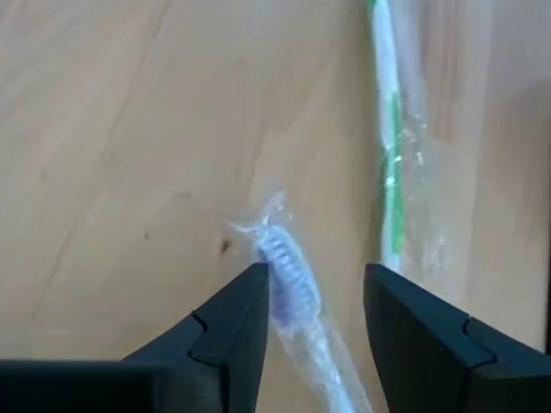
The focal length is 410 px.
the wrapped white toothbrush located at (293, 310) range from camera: 0.132 m
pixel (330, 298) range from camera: 0.142 m
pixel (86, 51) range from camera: 0.132 m
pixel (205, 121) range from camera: 0.141 m
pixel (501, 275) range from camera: 0.172 m
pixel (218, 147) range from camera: 0.140 m
